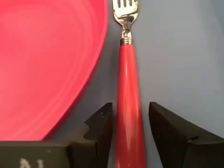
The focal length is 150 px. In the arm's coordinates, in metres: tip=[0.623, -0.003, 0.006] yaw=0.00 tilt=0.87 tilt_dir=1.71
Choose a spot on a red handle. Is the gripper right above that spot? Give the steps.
Red handle: pixel (127, 89)
Going straight down, the gripper lands at: (130, 111)
Gap right in the picture ~ -0.001 m
Gap up in the picture ~ 0.011 m
Picture right, in the arm's axes = (cos(yaw), sin(yaw)) = (cos(0.00), sin(0.00)) = (1.000, 0.000)
Picture up, in the arm's axes = (-sin(yaw), cos(yaw)) = (0.000, 1.000)
Move = gap right * picture right + gap up * picture up = -0.001 * (1.000, 0.000) + 0.011 * (0.000, 1.000) = (-0.001, 0.011) m
Goal = tip + move = (0.623, -0.003) + (-0.001, 0.011) = (0.622, 0.008) m
Length of the move = sqrt((-0.001)**2 + 0.011**2) = 0.011 m
Lined up (within 0.02 m)? 0.011 < 0.02, so yes
